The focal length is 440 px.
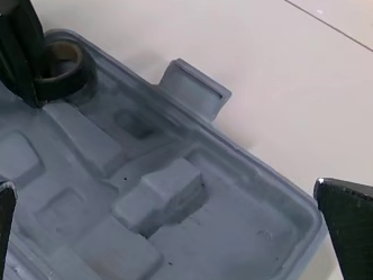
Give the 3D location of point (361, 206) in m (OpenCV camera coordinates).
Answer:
(0.032, 0.012, 0.086)

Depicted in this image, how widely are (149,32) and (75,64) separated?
0.088 meters

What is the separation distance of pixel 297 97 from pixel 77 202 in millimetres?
163

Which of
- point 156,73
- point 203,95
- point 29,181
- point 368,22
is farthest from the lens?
point 368,22

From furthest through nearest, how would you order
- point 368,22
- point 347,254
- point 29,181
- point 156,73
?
point 368,22 > point 156,73 > point 29,181 > point 347,254

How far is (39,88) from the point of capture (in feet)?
0.776

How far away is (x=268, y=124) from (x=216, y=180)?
0.207ft

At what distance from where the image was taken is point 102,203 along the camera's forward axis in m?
0.216

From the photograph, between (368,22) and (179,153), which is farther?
(368,22)

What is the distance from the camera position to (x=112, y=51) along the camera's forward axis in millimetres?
302

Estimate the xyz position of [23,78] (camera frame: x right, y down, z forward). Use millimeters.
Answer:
(-87, -33, 229)

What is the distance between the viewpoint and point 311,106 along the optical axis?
29.8 cm

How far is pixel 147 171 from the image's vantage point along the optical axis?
0.233 metres

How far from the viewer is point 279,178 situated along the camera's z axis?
0.233 m

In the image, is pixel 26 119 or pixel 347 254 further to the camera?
pixel 26 119

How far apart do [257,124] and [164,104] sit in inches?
2.45

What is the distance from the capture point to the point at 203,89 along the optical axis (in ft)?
0.822

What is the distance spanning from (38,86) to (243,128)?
0.123 metres

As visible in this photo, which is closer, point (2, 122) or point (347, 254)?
point (347, 254)

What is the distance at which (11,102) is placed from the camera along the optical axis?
251 millimetres

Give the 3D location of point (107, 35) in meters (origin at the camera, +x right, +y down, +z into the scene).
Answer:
(-0.056, -0.074, 0.311)

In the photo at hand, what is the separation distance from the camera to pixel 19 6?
0.219 m

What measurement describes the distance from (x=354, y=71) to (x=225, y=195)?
0.525 feet
